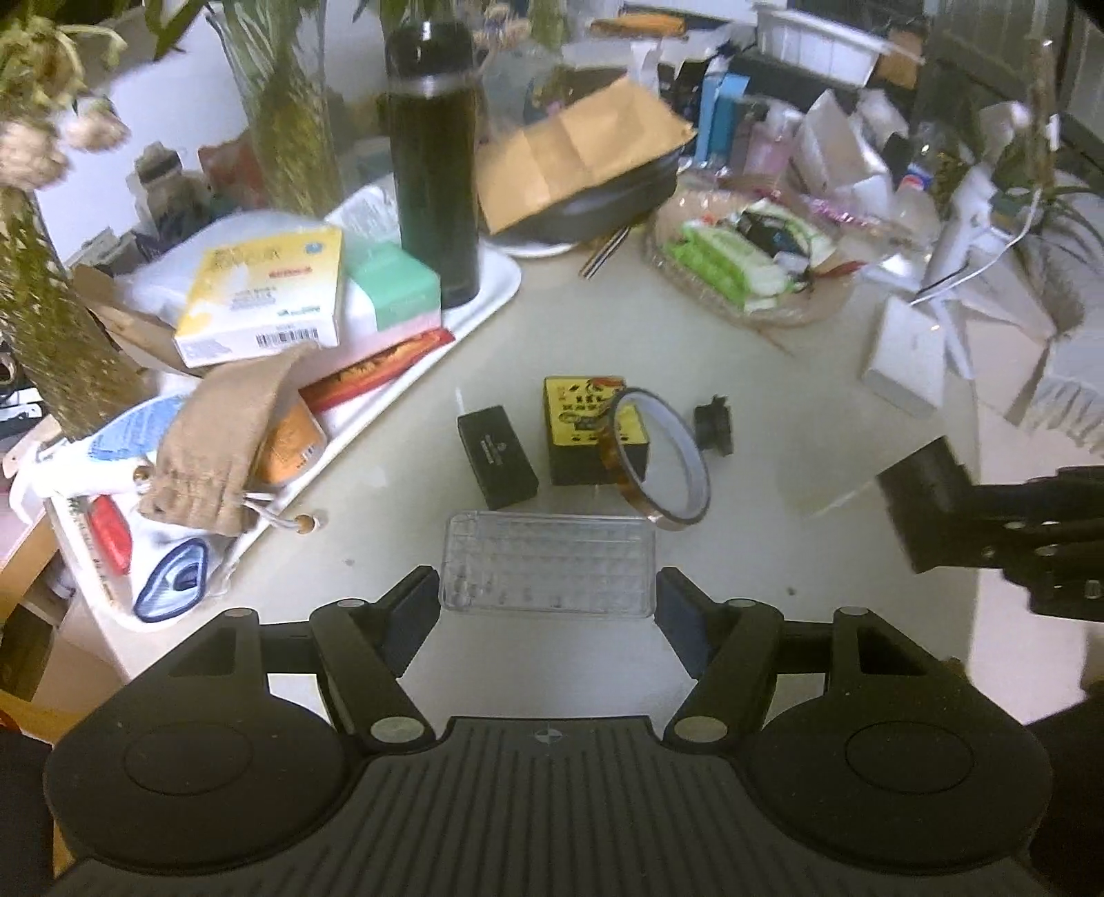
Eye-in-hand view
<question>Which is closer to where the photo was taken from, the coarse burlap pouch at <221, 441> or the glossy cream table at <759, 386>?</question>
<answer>The coarse burlap pouch.</answer>
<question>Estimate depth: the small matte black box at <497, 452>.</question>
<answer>Approx. 313 mm.</answer>
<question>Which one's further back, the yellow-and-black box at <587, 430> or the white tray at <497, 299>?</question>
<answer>The white tray.</answer>
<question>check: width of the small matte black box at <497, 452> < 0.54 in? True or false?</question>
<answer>False.</answer>
